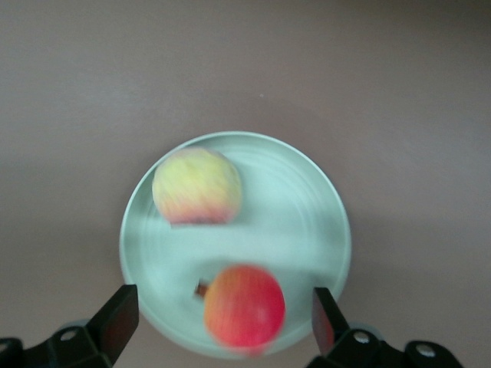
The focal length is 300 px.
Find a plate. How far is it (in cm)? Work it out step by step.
Location: (307, 214)
Edges: (162, 334), (306, 156)
Apparent size = √((306 - 162)² + (334 - 156)²) = 229 px
Real size ≈ 23.6 cm
Distance = focal length × real size / apparent size = 300 × 23.6 / 229 = 30.9 cm
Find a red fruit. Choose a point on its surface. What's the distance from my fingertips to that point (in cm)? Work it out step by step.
Where the fingertips would meet: pixel (227, 293), depth ≈ 16.4 cm
Red fruit: pixel (244, 304), depth ≈ 24.9 cm
Forward = object depth - fingertip depth = 24.9 - 16.4 = 8.5 cm
Right of the fingertips ≈ 0.8 cm
Down from the fingertips ≈ 4.1 cm
Total distance = √(forward² + right² + down²) = √(8.5² + 0.8² + 4.1²) = 9.5 cm
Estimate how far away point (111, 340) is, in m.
0.121
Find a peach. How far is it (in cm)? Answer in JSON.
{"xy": [196, 187], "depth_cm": 24.3}
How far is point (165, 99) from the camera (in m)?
0.314
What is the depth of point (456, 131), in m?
0.319
